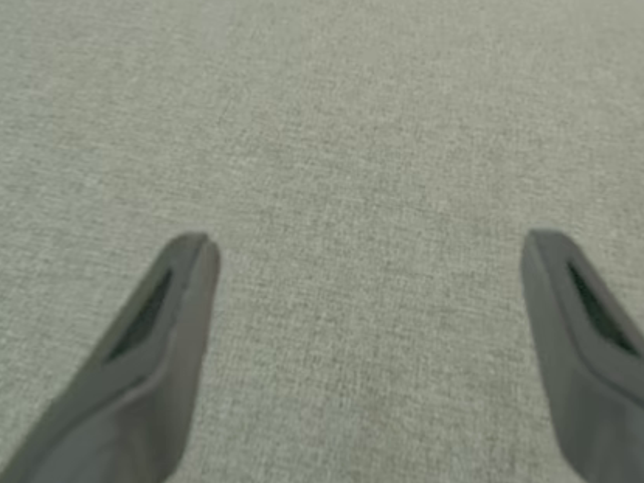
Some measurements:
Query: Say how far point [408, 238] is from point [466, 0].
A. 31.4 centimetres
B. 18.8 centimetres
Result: B.
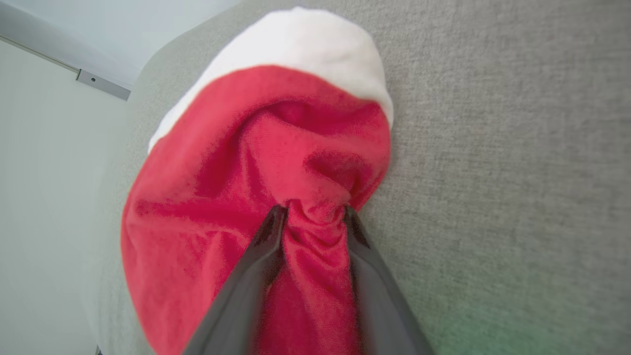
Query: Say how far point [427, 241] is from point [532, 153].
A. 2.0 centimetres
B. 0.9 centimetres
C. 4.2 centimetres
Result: C.
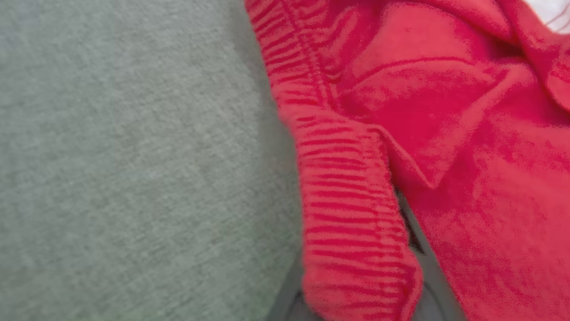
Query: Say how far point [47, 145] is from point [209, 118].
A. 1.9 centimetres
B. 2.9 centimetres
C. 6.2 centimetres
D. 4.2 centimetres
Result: D.
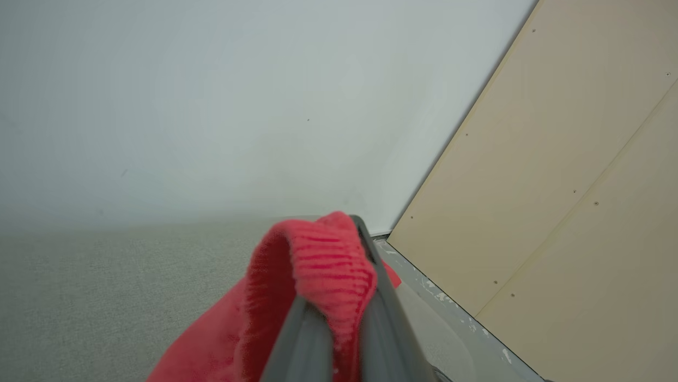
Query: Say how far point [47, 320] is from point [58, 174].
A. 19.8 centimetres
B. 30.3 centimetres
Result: B.
